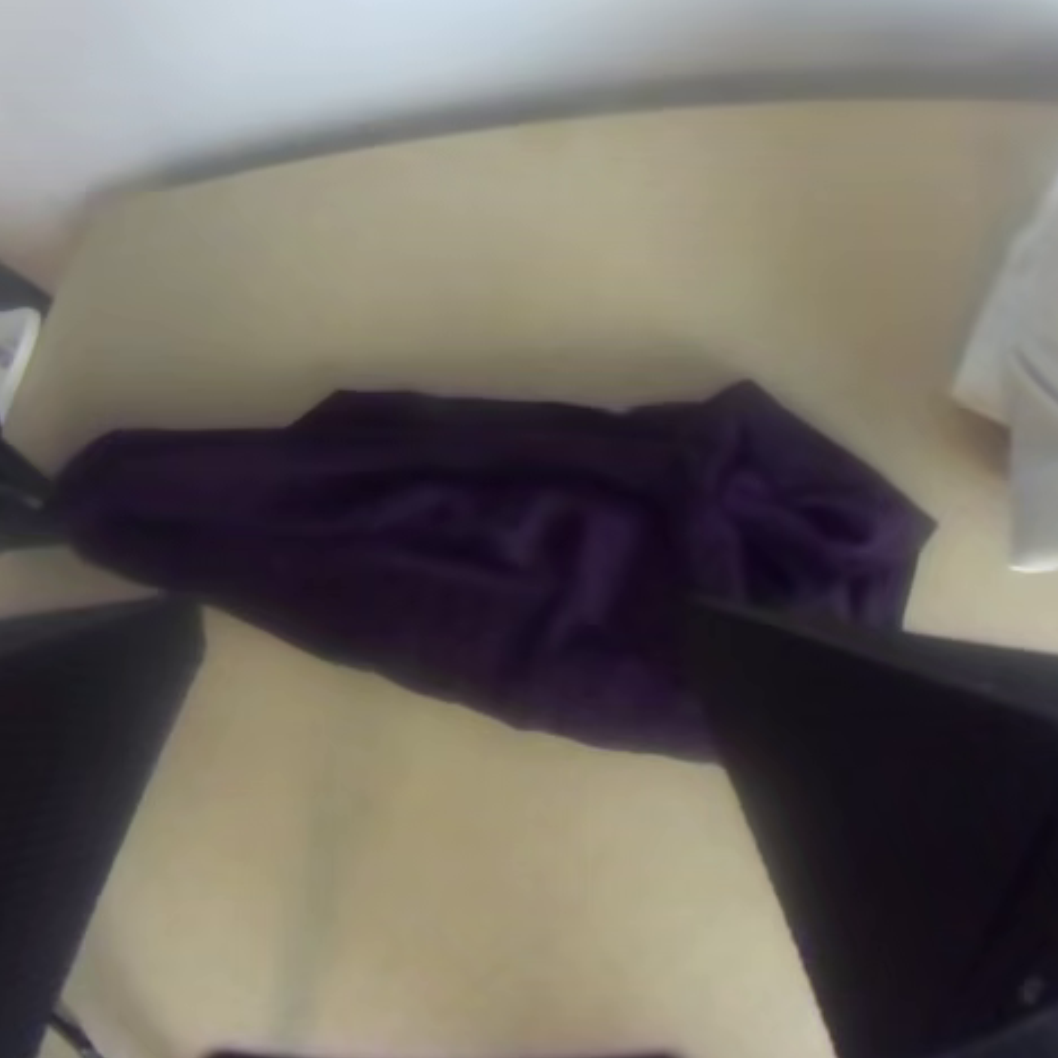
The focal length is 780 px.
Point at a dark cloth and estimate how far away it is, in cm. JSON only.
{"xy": [472, 544], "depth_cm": 41.0}
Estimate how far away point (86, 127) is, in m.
0.918
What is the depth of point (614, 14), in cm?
55.5
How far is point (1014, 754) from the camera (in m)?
0.044
